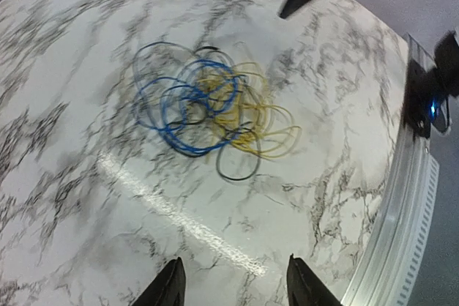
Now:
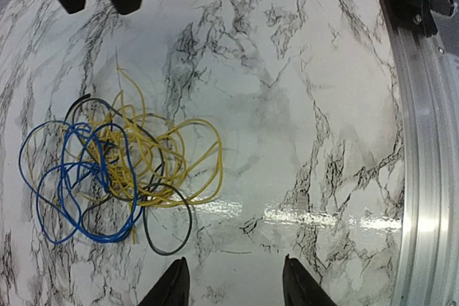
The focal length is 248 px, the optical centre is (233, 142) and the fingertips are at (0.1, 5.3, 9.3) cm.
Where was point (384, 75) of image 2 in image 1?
[388, 145]
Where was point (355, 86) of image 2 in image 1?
[370, 141]
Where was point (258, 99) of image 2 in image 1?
[317, 118]
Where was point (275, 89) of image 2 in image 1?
[328, 118]
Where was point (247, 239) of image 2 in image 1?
[284, 194]
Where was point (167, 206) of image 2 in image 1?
[242, 149]
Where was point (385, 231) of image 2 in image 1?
[359, 232]
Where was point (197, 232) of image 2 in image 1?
[254, 176]
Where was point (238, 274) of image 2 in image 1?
[269, 216]
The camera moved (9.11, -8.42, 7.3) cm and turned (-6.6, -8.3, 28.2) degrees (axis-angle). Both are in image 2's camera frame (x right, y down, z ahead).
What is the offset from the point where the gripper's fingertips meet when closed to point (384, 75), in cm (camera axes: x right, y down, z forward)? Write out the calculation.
In image 1: (388, 145)
Lens distortion: too large to triangulate
Depth ≈ 20.2 cm
Right of the camera ≈ 14.5 cm
Down from the camera ≈ -6.4 cm
From the fingertips = (right, down, depth) - fingertips = (14.5, -6.4, 20.2) - (0.1, 5.3, 9.3) = (14.4, -11.7, 10.9) cm
Between the fingers? no
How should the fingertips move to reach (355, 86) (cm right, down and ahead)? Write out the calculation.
In image 1: (370, 141)
Lens distortion: too large to triangulate
Depth ≈ 20.0 cm
Right of the camera ≈ 10.9 cm
Down from the camera ≈ -5.0 cm
From the fingertips = (right, down, depth) - fingertips = (10.9, -5.0, 20.0) - (0.1, 5.3, 9.3) = (10.8, -10.3, 10.7) cm
Between the fingers? no
